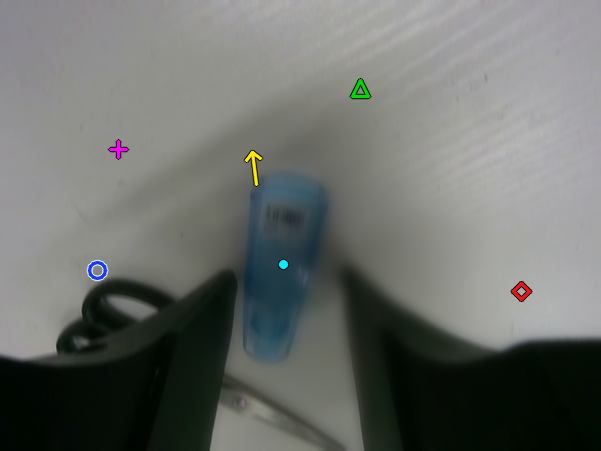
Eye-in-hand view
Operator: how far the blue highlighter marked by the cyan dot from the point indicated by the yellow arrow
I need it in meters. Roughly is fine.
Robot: Best guess: 0.04 meters.
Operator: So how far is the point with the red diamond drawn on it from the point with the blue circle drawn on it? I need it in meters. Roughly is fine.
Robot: It's about 0.17 meters.
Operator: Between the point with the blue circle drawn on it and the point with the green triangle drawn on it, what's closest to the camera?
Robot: That's the point with the green triangle drawn on it.
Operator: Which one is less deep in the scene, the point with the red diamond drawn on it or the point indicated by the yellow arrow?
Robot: The nearer one is the point indicated by the yellow arrow.
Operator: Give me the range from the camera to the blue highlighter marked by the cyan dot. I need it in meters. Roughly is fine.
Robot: Looks like 0.13 meters.
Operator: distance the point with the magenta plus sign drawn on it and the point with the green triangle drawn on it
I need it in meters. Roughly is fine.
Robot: Roughly 0.08 meters.
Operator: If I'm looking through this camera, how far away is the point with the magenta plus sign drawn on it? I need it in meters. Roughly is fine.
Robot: It's roughly 0.13 meters from the lens.
